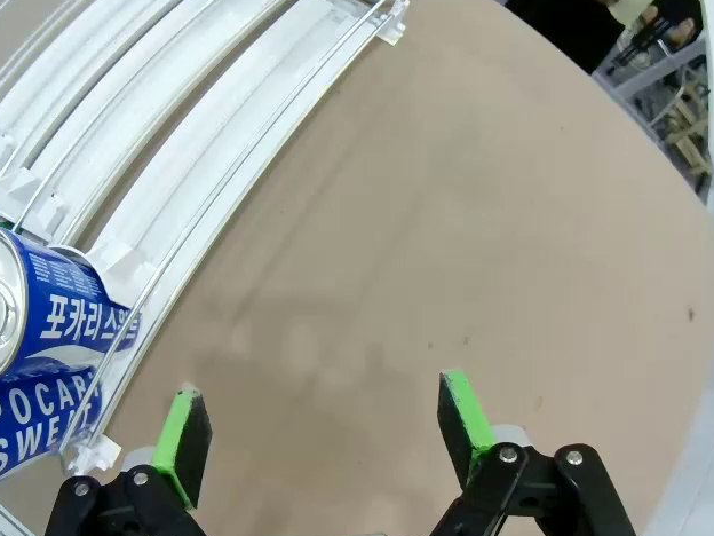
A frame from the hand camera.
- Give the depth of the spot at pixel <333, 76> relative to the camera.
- Roughly 26.9 cm
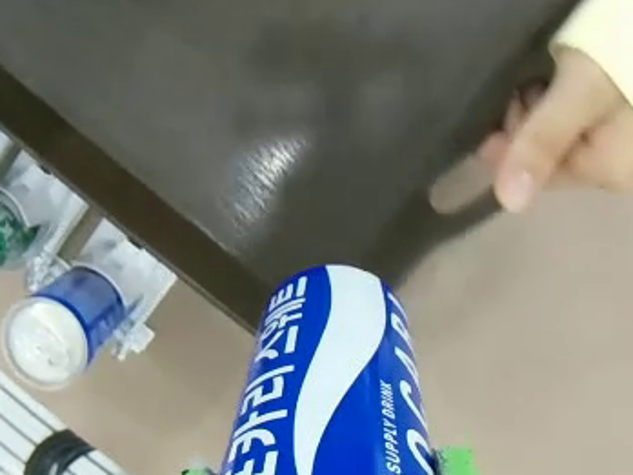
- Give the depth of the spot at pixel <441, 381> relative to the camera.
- Roughly 49.2 cm
